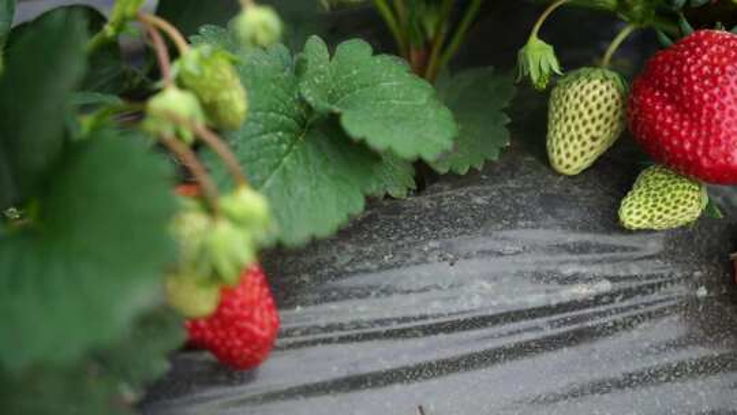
Is it the ripe red strawberry at 239,322 or the spot at 571,238 that's closer to the camera? Format: JSON
=> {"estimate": "ripe red strawberry at 239,322"}
Estimate the camera's range to the serrated green leaf at 302,149. Answer in m. Format: JSON
=> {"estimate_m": 0.368}
How far into the scene is the spot at 300,301, counting from the camera in m? Format: JSON
=> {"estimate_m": 0.375}
The unripe green strawberry at 584,118 is how far from the camera in m? Format: JSON
=> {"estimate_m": 0.410}
Can you tell how far the spot at 489,234 is from the camera in m? Format: JSON
=> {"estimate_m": 0.401}
